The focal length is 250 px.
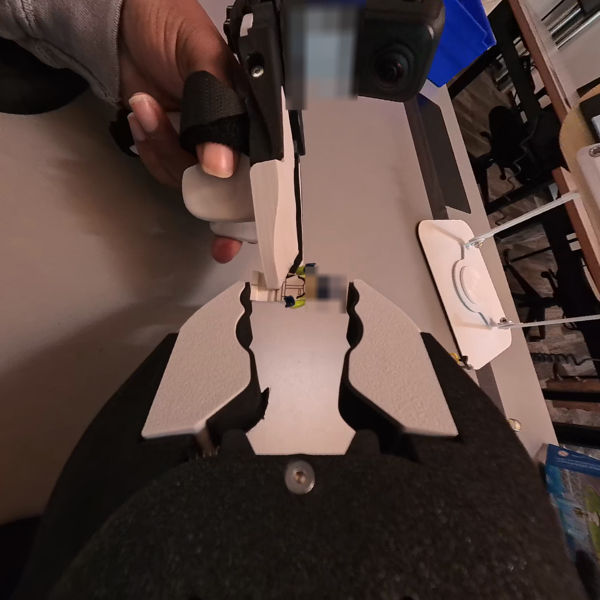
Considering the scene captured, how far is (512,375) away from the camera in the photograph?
1.323ft

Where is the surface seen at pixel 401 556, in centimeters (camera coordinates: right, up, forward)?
(1.6, -4.1, 4.0)

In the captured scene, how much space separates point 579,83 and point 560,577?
5496 millimetres

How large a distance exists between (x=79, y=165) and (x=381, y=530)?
0.253 m

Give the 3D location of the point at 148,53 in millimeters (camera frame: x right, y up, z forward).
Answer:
(-76, 123, 126)

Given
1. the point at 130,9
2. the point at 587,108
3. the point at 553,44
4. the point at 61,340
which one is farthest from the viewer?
the point at 553,44

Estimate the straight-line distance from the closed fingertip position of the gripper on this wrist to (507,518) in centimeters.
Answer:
11.6

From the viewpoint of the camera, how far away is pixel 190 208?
12.6 centimetres

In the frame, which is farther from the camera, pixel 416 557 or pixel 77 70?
pixel 77 70

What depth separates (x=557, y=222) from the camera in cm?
129.2

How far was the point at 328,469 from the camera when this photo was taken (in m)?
0.051

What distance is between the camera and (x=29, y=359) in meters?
0.140

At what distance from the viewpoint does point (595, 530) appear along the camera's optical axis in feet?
1.013

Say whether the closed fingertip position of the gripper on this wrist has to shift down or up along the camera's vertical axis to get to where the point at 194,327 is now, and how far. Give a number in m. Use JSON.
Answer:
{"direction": "down", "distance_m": 0.019}

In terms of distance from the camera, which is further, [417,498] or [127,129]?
[127,129]

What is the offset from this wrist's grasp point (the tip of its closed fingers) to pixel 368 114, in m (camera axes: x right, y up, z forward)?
(0.105, 0.276, 0.241)

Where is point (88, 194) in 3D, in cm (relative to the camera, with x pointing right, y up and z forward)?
(-14.7, 7.3, 17.4)

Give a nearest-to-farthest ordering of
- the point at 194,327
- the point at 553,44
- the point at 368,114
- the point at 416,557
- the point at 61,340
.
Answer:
the point at 416,557 → the point at 194,327 → the point at 61,340 → the point at 368,114 → the point at 553,44

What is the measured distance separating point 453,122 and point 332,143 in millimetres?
416

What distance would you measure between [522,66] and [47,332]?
2279 millimetres

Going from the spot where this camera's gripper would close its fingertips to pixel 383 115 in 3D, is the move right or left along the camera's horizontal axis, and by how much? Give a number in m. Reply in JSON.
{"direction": "right", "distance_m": 0.135}

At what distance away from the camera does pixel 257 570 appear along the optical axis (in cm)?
3.9

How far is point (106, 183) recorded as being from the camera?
0.182m

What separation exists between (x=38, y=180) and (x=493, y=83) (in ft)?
17.506

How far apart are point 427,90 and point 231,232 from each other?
2.045ft

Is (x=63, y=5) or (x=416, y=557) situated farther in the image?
(x=63, y=5)

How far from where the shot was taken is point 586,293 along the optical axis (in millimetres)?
1222
